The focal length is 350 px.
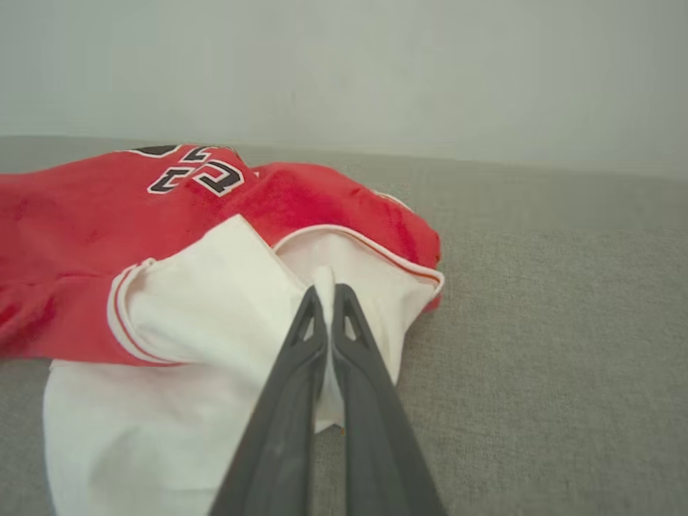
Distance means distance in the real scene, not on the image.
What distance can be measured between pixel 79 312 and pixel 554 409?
0.700 ft

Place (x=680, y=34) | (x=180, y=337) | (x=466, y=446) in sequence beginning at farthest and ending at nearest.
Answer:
(x=680, y=34) → (x=466, y=446) → (x=180, y=337)

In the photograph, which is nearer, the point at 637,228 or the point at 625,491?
the point at 625,491

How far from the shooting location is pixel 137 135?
1.937ft

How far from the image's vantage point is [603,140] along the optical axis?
0.431 m

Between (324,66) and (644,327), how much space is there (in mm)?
430

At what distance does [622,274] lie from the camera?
20.5 centimetres

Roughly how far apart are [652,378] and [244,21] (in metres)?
0.519

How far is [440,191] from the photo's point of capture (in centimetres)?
27.7

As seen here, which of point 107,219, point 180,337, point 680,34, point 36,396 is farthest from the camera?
point 680,34

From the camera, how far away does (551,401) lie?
0.153 m

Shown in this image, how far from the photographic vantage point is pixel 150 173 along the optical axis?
220 mm

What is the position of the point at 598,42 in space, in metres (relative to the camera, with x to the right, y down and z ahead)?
(0.270, -0.229, 0.366)

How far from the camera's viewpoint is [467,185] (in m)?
0.284

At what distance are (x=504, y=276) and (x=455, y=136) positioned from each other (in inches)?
12.75

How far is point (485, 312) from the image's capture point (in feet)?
0.612

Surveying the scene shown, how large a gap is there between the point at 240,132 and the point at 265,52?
5.20 inches

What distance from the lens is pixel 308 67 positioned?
1.488 ft

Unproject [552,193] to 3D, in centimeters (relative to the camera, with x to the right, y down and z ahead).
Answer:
(16.2, -5.0, 27.4)

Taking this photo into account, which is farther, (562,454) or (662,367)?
(662,367)

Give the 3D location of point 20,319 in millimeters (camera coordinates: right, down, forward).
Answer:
(-155, 30, 161)

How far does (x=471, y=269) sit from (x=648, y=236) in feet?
0.436

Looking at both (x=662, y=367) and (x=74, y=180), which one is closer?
(x=662, y=367)
